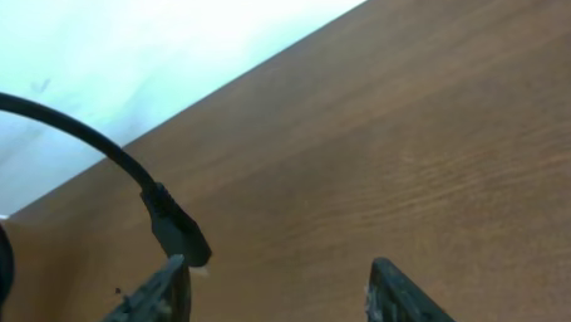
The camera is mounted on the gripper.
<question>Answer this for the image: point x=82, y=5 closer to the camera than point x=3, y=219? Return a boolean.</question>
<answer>true</answer>
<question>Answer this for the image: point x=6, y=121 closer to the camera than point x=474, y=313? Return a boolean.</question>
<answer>false</answer>
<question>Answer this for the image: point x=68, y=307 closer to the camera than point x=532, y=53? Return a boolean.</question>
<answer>false</answer>
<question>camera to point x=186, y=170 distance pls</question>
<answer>566 millimeters</answer>
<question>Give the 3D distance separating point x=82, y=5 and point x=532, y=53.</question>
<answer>439 millimeters</answer>
